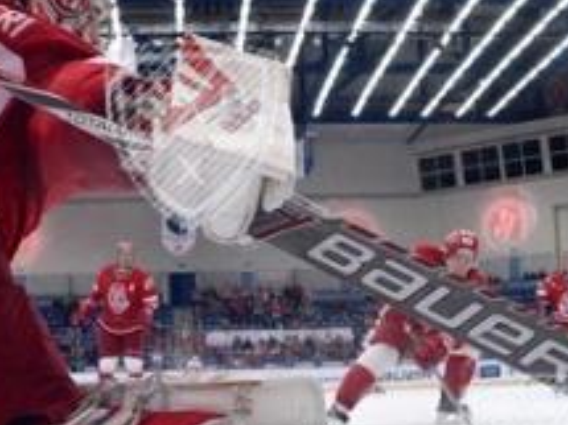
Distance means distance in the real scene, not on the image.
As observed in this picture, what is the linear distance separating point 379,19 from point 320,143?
11924mm

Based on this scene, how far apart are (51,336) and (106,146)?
342mm

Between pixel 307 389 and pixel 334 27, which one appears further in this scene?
pixel 334 27

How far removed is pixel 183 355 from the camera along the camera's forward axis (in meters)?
21.5

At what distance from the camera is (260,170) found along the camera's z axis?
1715mm

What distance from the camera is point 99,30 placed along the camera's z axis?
2572 mm

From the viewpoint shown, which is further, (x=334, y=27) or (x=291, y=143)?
(x=334, y=27)

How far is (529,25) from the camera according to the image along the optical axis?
22.3 metres

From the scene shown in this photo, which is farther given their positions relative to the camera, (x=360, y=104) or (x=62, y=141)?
(x=360, y=104)

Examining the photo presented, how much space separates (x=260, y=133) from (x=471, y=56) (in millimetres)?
23363

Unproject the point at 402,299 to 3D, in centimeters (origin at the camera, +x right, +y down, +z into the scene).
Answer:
(18, 13, 199)

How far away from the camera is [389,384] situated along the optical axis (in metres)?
17.0

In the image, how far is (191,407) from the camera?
1996 mm

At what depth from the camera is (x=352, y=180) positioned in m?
33.3

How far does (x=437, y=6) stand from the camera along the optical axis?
72.5 feet

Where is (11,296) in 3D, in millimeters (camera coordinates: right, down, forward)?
(-456, 142, 2205)

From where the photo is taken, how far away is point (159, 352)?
58.6ft

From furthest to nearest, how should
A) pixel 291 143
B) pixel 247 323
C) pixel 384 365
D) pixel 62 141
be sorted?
pixel 247 323 > pixel 384 365 > pixel 62 141 > pixel 291 143

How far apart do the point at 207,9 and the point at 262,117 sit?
20.2m

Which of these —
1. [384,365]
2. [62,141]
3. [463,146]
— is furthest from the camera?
[463,146]

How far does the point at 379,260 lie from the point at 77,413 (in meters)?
0.53

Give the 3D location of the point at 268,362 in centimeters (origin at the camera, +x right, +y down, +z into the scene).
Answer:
(-29, 264, 2340)

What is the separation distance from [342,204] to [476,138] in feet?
12.0
